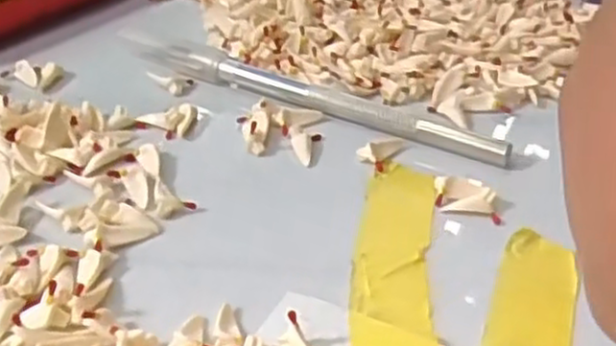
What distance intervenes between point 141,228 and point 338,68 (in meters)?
0.101

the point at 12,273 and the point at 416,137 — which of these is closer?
the point at 12,273

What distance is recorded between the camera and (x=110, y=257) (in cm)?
19.5

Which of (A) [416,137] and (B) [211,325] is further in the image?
(A) [416,137]

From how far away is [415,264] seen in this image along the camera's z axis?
0.195m

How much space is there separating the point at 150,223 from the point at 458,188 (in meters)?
0.087

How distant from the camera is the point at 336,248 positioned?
202 millimetres

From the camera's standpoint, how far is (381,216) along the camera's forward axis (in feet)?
0.695

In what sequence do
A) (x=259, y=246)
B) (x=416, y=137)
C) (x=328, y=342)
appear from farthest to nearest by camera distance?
(x=416, y=137)
(x=259, y=246)
(x=328, y=342)

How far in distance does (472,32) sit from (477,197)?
0.328 feet

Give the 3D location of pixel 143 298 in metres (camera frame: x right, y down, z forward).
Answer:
(-0.040, 0.031, 0.186)

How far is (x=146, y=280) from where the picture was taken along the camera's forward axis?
191 millimetres

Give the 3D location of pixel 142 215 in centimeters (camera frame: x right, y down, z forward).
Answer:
(-4.5, 1.1, 20.6)

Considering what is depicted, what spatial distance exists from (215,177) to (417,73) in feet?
0.285

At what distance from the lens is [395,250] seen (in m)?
0.201

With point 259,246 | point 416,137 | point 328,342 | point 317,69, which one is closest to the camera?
point 328,342

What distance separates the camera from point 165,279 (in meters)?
0.192

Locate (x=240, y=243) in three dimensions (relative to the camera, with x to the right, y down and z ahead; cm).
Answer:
(-1.8, 1.9, 20.3)

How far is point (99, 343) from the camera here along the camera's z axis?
0.554 feet

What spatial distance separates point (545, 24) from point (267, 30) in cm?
10.9

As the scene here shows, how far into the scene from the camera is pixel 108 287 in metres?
0.185

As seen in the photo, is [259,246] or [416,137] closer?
[259,246]

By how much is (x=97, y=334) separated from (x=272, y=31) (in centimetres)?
15.0
